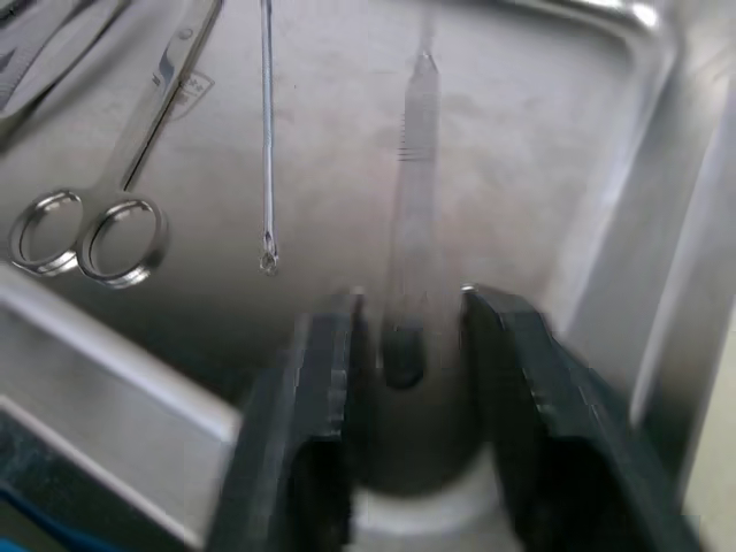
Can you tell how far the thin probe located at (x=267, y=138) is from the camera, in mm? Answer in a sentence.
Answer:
Relative to the camera, the thin probe located at (x=267, y=138) sits at a depth of 130 mm.
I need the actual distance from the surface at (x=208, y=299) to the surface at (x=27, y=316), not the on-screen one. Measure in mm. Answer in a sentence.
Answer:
The surface at (x=208, y=299) and the surface at (x=27, y=316) are 40 mm apart.
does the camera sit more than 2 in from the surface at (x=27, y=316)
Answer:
yes
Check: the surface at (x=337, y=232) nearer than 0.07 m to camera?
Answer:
no
